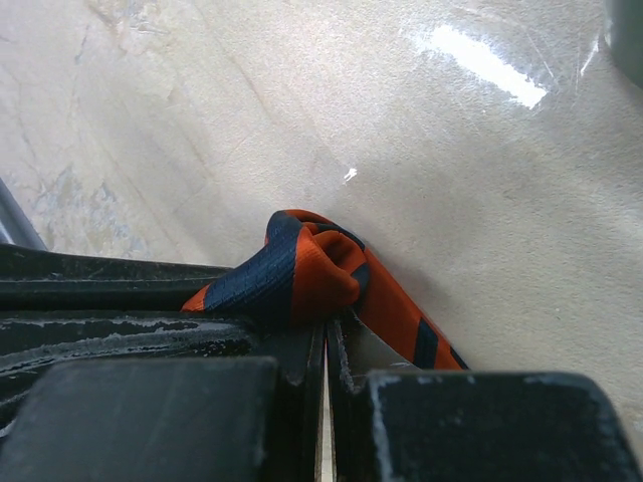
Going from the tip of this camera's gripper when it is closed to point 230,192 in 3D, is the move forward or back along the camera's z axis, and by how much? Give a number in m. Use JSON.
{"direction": "forward", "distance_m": 0.031}

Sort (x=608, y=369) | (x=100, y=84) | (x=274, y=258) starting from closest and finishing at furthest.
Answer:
1. (x=274, y=258)
2. (x=608, y=369)
3. (x=100, y=84)

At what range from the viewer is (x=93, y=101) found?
0.751ft

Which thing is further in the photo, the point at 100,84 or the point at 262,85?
the point at 100,84

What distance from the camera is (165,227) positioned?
0.207 m

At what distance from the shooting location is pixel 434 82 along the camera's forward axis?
0.129 metres

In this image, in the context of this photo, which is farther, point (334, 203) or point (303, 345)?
point (334, 203)

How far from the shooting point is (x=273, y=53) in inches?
6.30

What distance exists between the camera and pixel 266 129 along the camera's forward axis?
166 millimetres

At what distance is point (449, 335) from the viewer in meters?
0.135

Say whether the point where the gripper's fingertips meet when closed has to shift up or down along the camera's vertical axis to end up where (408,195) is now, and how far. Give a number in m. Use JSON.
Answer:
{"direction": "up", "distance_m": 0.036}

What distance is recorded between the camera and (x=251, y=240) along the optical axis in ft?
0.580

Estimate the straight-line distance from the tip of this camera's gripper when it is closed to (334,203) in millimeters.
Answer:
35

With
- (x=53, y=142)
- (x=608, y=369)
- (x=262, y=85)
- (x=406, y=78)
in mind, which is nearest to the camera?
(x=608, y=369)

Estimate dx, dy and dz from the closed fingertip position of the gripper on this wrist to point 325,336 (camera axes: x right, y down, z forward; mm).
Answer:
(0, 4, -51)

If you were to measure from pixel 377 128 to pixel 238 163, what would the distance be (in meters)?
0.068

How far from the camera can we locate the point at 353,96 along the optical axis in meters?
0.144

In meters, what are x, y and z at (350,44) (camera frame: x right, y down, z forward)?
(0.007, -0.073, 0.142)

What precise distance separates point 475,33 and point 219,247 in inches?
5.33

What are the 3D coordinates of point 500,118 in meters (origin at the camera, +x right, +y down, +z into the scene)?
(0.052, -0.039, 0.120)

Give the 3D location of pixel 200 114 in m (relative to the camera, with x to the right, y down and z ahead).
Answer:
(-0.061, -0.062, 0.185)

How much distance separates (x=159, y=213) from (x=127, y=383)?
0.631 feet

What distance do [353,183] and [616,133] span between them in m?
0.081

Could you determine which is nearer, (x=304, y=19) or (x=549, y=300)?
(x=549, y=300)

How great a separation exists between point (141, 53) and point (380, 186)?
0.152 meters

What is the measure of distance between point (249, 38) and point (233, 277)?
123 mm

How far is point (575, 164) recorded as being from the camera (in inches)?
4.37
